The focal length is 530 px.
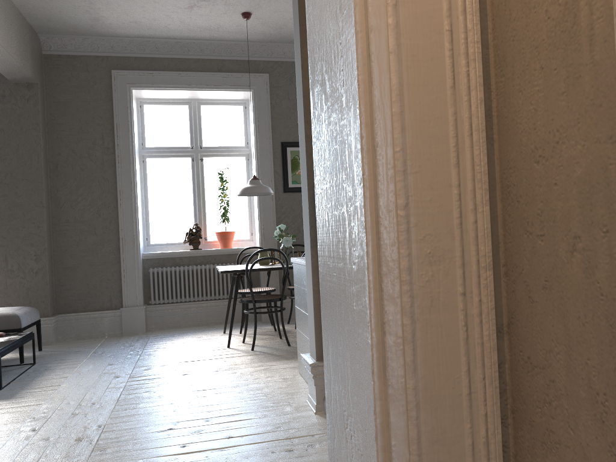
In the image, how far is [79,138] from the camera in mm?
5899

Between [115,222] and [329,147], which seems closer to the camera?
[329,147]

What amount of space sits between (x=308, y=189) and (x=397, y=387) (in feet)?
7.46

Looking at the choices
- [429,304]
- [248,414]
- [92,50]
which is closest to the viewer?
[429,304]

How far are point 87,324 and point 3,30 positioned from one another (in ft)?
9.97

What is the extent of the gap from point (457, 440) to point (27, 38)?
19.5 ft

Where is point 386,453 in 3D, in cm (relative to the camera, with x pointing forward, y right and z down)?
(87, 9, 37)

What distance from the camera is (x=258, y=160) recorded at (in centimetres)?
635

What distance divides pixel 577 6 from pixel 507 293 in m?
0.46

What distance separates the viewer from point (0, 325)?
4.70 metres

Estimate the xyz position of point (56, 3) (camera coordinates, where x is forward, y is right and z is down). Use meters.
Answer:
(4.98, -2.56, -2.13)

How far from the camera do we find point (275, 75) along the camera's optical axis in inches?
254

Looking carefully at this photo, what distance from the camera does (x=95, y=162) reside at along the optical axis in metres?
5.94

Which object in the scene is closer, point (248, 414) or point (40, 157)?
point (248, 414)

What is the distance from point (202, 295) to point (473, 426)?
229 inches

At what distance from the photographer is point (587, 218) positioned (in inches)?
28.8

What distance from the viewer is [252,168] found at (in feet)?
22.0

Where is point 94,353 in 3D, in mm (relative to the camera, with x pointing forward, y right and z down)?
(5056, -2242, 1162)

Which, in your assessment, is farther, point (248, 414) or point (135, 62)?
point (135, 62)

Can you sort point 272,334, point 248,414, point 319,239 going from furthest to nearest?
point 272,334, point 248,414, point 319,239

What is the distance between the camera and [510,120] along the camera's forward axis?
2.94ft

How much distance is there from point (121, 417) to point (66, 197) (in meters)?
3.51

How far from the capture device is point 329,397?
1.18m
